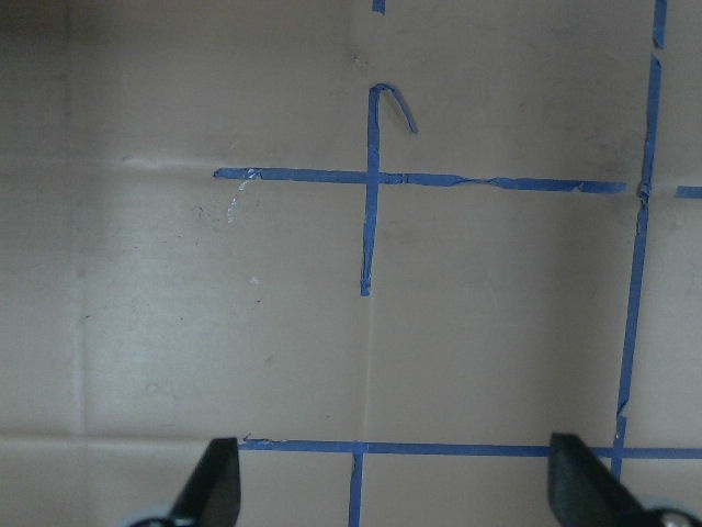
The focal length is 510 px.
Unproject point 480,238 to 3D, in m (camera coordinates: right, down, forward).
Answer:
(0.111, -0.022, 0.445)

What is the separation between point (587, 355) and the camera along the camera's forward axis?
1.509ft

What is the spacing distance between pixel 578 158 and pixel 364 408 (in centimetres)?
28.8

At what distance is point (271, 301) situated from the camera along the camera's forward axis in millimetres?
447

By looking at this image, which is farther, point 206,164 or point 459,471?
point 459,471

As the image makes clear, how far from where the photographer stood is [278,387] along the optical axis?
0.456 metres

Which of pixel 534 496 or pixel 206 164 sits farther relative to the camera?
pixel 534 496

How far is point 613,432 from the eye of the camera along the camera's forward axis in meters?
0.470

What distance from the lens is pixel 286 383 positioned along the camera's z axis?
45.6 cm

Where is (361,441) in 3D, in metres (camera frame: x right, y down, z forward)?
(0.007, 0.162, 0.464)

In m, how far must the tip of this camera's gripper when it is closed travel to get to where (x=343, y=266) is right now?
0.291

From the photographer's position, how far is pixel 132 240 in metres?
0.437

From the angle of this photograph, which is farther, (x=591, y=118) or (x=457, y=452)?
(x=457, y=452)

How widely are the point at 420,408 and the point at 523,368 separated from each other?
0.100m

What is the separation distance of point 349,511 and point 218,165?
0.333 metres

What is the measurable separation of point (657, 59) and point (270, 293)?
387 millimetres

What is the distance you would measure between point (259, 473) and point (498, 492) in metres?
0.222

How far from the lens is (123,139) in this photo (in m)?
0.427

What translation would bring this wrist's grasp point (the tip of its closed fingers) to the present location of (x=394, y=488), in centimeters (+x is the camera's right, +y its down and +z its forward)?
(2.6, 14.9, 31.0)

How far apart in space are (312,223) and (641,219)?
288 millimetres

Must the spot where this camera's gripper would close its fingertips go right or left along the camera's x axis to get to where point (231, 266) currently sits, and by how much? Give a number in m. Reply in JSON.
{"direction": "left", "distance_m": 0.117}

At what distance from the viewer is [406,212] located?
0.441 metres

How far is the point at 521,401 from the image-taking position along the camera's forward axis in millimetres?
463

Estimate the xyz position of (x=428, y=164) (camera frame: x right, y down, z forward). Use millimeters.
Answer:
(64, -85, 436)

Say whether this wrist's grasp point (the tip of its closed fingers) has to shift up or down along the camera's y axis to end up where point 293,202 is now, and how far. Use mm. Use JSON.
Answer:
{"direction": "up", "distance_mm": 110}
